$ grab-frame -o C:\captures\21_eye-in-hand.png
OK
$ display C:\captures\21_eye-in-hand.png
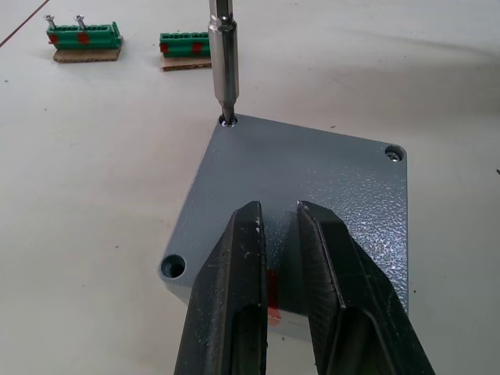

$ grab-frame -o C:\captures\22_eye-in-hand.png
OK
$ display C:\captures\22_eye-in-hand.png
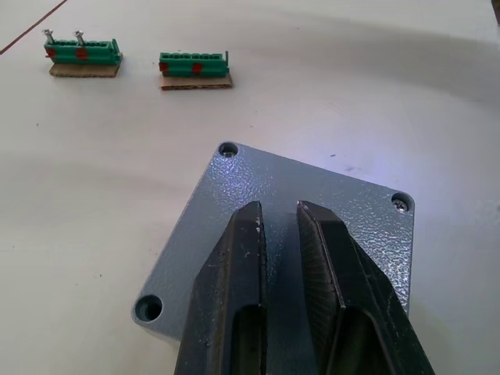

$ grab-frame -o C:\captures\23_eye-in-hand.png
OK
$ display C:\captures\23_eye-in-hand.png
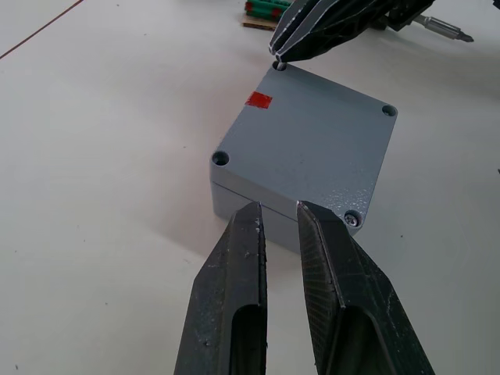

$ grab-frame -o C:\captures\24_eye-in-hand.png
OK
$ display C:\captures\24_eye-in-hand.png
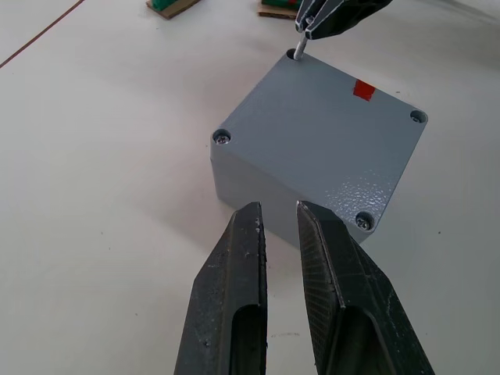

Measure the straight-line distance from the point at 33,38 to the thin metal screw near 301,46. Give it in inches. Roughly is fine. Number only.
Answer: 8
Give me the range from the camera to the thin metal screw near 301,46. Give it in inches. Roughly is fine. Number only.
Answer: 6
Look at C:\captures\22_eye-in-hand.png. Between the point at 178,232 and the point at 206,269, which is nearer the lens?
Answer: point at 206,269
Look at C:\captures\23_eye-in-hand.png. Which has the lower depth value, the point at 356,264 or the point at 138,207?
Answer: point at 356,264
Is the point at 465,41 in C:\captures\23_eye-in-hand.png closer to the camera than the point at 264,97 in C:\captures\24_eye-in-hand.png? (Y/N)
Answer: N
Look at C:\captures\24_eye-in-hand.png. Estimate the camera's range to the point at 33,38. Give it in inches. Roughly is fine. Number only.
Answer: 9
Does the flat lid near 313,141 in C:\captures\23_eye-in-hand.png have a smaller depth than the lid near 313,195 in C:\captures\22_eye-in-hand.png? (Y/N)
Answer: N
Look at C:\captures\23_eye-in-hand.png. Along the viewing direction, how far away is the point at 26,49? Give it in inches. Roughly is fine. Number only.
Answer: 9
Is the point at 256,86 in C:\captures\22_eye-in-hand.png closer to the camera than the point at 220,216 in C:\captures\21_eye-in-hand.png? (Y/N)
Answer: N
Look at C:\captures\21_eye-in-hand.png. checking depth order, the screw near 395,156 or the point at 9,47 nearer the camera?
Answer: screw near 395,156
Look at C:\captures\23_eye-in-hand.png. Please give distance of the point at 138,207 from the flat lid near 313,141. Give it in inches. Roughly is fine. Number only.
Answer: 4
